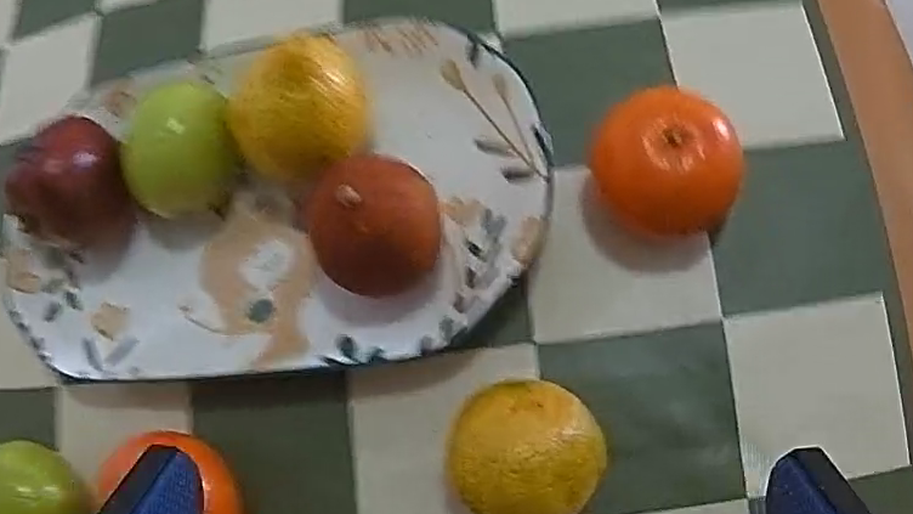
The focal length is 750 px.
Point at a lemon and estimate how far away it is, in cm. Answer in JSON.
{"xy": [523, 444], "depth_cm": 24.7}
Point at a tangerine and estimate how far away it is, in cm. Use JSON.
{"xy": [665, 159], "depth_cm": 27.4}
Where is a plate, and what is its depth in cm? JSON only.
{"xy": [199, 295], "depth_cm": 32.4}
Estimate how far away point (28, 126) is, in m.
0.38
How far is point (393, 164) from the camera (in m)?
0.28
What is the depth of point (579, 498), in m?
0.25
